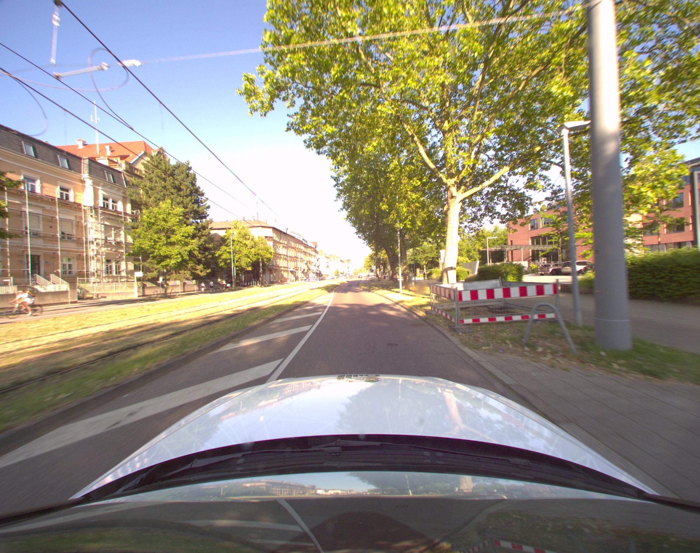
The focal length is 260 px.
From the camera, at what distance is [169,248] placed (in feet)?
96.9

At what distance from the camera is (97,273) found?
34074 mm

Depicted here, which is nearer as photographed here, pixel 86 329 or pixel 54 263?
pixel 86 329

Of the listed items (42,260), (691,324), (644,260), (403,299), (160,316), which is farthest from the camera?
(42,260)

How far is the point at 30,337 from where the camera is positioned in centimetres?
860

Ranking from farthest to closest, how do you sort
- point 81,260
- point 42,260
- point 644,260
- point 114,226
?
1. point 114,226
2. point 81,260
3. point 42,260
4. point 644,260

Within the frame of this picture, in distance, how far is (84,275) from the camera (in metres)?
33.4

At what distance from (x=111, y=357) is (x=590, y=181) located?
9.97 m

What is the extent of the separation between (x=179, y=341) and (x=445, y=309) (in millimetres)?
8126

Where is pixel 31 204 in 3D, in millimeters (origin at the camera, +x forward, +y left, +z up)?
(28364, 35069, 7563)

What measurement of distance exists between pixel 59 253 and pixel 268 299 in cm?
3089

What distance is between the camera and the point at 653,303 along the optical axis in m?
8.51

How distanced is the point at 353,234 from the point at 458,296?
33177 millimetres

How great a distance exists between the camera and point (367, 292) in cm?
2752

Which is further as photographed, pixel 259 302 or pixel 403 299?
pixel 259 302

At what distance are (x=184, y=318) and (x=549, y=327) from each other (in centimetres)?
1258

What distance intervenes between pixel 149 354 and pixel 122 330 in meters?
4.83

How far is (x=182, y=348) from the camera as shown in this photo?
5.57 meters

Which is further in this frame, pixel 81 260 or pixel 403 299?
pixel 81 260

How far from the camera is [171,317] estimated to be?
11705 millimetres

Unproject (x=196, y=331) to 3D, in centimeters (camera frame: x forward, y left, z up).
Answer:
(797, 482, -171)

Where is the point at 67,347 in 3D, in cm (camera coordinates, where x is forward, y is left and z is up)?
(666, 730, -181)

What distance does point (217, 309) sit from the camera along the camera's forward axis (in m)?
13.9
